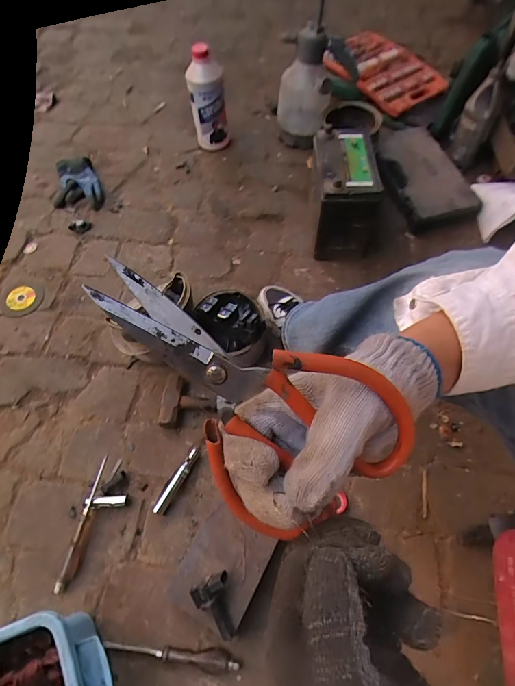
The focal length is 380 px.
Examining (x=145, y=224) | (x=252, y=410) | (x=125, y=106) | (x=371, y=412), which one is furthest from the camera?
(x=125, y=106)

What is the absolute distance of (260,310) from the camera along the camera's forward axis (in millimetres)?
763

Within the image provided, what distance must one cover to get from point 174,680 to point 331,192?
0.856m

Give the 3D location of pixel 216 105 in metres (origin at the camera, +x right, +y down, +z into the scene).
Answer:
(-0.095, -0.547, 0.877)

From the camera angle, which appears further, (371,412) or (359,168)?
(359,168)

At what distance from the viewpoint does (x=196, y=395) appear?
2.456ft

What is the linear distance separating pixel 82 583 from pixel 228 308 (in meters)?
0.521

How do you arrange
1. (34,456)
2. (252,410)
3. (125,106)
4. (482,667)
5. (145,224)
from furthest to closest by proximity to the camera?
(125,106)
(145,224)
(34,456)
(482,667)
(252,410)

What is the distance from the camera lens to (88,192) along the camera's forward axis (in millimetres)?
945

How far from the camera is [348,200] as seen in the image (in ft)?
2.532

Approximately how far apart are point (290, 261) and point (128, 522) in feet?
2.063

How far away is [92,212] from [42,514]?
677 mm

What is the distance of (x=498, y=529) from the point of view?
639 millimetres

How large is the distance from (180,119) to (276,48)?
0.311 meters

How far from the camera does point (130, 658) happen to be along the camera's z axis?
57.4 centimetres

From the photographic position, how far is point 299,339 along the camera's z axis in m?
0.673

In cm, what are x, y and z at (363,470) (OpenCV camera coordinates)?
(6.3, 7.6, 22.8)

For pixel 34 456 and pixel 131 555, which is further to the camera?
pixel 34 456

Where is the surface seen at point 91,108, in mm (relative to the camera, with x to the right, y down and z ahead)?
(-454, -641, 1041)

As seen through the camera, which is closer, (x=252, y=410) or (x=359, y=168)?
(x=252, y=410)

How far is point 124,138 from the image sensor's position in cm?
107.3

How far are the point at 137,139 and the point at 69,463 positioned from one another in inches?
34.25

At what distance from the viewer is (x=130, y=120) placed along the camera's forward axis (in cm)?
105.9
